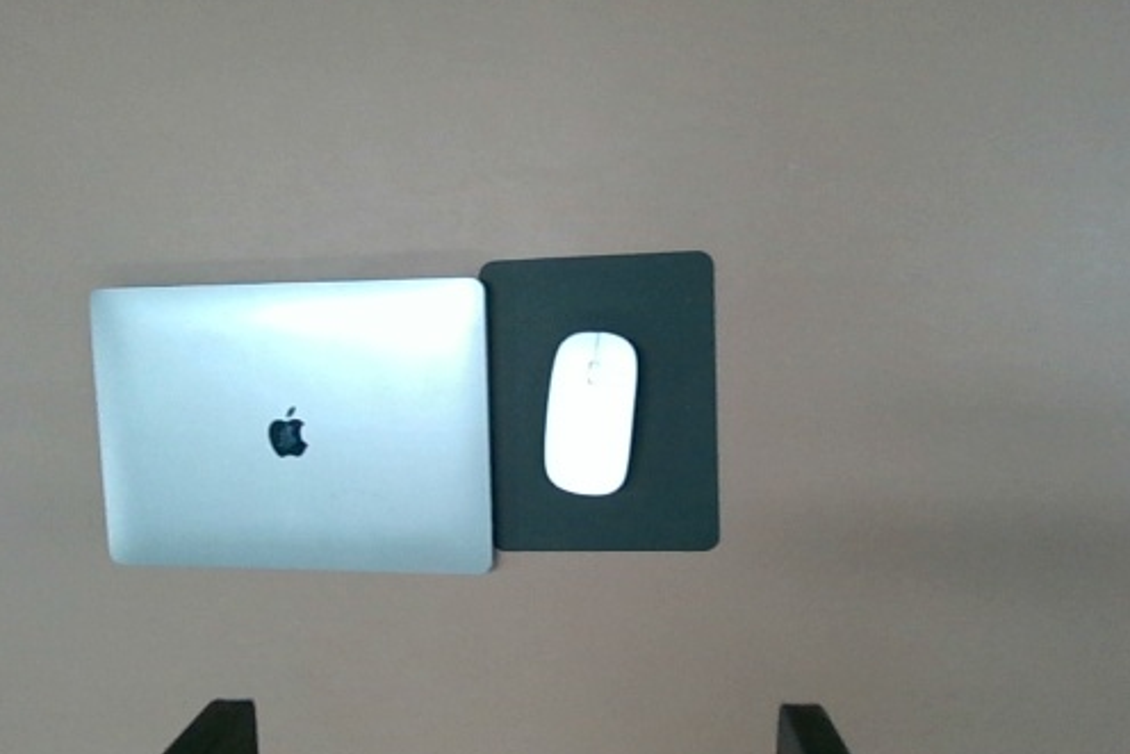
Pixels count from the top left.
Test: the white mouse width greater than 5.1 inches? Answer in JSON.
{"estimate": false}
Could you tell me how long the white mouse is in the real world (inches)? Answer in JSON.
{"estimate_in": 4.5}
